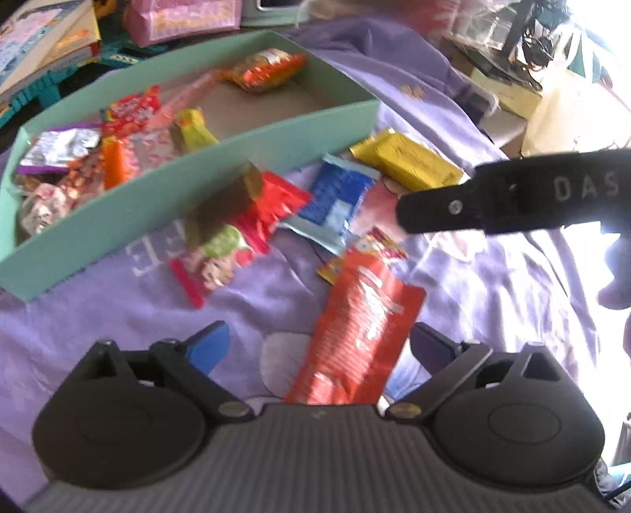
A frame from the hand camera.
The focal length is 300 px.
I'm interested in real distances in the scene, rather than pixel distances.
(1) How far would I have to move to get from the spot at (271, 386) to the spot at (271, 393) in a straight line?
Solution: 4 mm
(2) Depth to the spot at (271, 393), please.
Solution: 165 mm
(3) Can you estimate how far the spot at (191, 422) is from the spot at (322, 77)?
Solution: 347 mm
(4) I need the actual distance from the spot at (196, 317) to the spot at (315, 134), not the on-screen one.
Solution: 174 mm
(5) distance camera the spot at (191, 422)
Solution: 51 mm
(6) Guess how far the spot at (322, 77) is from the lens.
Solution: 298 mm
